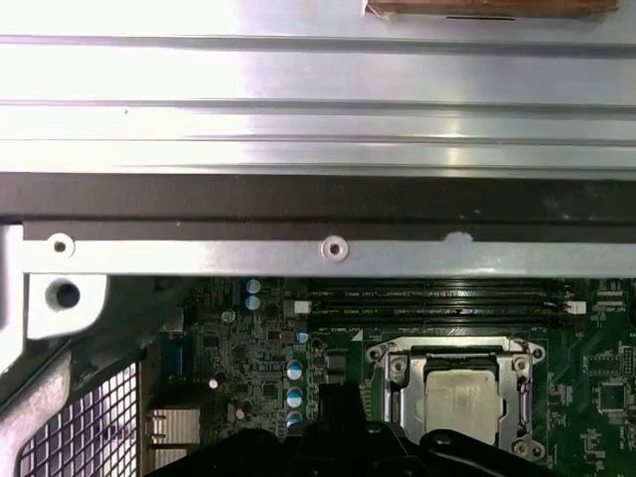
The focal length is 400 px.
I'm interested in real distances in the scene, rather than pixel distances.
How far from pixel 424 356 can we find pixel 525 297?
6.7 cm

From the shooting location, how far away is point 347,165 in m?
0.25

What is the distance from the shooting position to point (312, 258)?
0.07m

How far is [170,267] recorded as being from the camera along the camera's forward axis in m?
0.07

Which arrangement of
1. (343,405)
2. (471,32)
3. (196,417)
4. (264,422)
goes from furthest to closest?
(471,32)
(264,422)
(196,417)
(343,405)

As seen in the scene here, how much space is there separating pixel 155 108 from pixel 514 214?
0.23m

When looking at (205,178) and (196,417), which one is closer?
(205,178)

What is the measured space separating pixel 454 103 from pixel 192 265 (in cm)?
23.1

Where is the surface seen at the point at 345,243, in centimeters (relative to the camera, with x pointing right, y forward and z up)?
(0.5, 7.2, 0.0)

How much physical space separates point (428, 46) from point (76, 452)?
0.902 feet

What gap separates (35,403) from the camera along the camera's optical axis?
0.09 meters

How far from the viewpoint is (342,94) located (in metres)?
0.25

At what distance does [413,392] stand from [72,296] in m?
0.19

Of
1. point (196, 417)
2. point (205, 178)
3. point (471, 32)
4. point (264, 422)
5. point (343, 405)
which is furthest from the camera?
point (471, 32)

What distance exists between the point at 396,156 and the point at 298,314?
0.12m

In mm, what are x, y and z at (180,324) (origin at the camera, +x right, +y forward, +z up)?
(-67, 194, -40)

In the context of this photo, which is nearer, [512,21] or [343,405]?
[343,405]

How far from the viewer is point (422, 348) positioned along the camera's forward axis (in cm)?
22.0

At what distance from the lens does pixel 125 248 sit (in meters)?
0.07

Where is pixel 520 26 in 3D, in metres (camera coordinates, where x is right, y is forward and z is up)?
(0.131, 0.250, 0.139)

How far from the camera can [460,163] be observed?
0.26 m

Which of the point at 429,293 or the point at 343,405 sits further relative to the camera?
the point at 429,293

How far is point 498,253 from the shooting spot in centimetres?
7.3
